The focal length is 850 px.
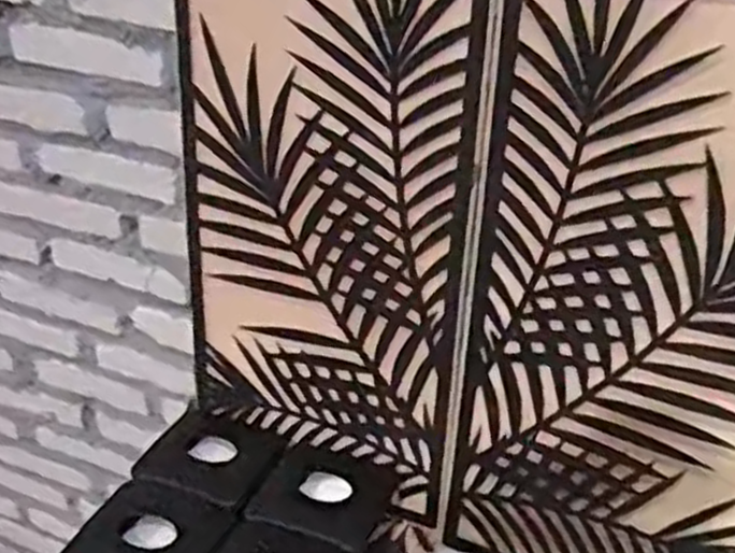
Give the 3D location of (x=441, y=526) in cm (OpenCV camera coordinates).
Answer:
(8.0, 26.9, 90.9)

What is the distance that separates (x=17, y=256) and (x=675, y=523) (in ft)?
2.84

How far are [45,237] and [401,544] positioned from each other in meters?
0.58

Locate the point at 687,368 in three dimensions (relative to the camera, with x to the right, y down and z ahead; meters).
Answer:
(0.279, 0.080, 0.725)

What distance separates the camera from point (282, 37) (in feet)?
2.50

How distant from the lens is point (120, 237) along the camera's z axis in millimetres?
1051

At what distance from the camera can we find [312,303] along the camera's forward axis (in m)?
0.88

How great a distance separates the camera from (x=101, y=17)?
0.86 m

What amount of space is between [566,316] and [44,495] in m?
1.01

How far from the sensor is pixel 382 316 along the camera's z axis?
844 mm

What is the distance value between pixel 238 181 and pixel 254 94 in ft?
0.33

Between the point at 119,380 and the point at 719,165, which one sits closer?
the point at 719,165

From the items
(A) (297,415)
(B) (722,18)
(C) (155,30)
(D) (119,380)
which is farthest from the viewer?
(D) (119,380)

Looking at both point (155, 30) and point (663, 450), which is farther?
point (155, 30)

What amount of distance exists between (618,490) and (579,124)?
351 millimetres

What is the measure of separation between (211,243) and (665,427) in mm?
486

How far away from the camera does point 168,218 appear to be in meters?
0.98

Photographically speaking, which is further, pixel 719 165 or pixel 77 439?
pixel 77 439

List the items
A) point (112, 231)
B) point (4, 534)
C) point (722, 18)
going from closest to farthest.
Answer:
point (722, 18) < point (112, 231) < point (4, 534)

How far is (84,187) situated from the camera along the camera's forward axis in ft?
3.38

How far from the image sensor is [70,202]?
102.8cm

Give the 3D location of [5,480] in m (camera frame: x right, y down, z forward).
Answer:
(-0.590, 0.334, 1.439)

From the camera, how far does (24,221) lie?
1.10 meters
